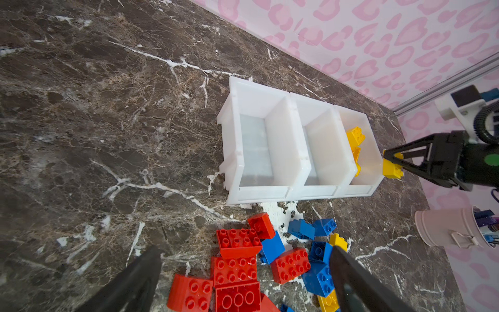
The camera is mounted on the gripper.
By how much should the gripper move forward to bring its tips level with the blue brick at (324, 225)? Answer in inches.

6.4

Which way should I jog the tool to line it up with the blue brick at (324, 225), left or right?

right

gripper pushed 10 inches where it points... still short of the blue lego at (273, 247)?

no

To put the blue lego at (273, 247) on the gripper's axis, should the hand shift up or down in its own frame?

down

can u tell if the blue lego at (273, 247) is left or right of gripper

right

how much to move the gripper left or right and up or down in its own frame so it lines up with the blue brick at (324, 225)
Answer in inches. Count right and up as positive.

5.7, -6.2

